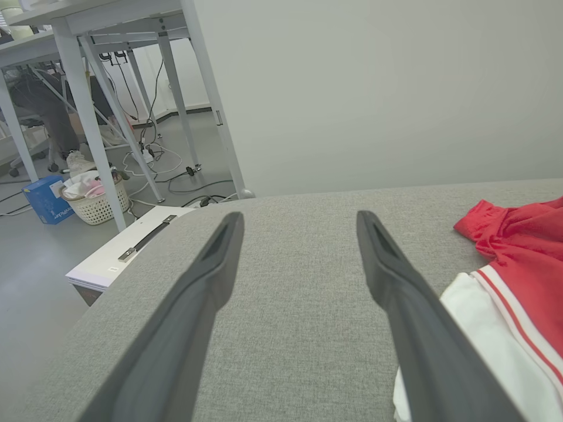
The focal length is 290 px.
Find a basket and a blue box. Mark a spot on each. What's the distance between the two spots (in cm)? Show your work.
Basket: at (91, 208), depth ≈ 121.6 cm
Blue box: at (52, 208), depth ≈ 132.6 cm
Gap in the image plane ≈ 27.2 cm
Depth gap = 132.6 − 121.6 = 11.0 cm
Distance = √(gap in the image plane² + depth gap²) = √(27.2² + 11.0²) = 29.3 cm
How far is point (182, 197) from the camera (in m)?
1.374
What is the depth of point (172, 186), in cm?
151.1
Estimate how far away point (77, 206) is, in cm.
121.3
